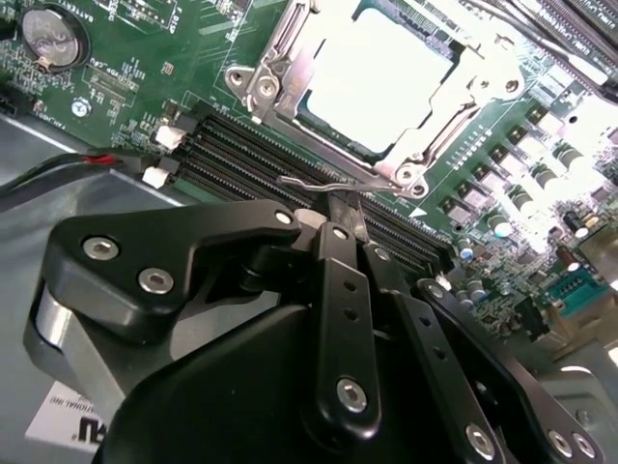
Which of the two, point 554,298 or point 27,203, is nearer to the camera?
point 27,203

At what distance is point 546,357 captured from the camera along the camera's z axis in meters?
0.205

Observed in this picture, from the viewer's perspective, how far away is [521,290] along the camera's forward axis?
0.697ft

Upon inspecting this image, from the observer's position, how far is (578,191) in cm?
17.5

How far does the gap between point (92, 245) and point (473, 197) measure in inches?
6.08

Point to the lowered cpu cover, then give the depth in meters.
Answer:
[291,53], 0.142 meters

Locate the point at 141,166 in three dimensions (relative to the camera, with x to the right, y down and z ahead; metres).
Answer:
(-0.068, -0.025, 0.157)

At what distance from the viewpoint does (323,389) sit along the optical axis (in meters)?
0.064

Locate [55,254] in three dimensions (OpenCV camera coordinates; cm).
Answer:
(-4.7, 0.5, 7.0)

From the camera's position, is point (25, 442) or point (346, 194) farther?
point (346, 194)

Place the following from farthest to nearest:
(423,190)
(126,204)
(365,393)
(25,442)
(423,190)
(126,204)
(25,442)
(365,393)

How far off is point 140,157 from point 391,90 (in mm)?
104

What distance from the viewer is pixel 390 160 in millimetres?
164

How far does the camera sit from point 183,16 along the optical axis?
5.59 inches

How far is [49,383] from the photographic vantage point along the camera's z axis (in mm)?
103

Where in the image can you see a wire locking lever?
(315,188)

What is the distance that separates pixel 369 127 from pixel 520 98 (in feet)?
0.202

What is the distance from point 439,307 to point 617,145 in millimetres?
119

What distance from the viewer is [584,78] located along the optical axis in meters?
0.146
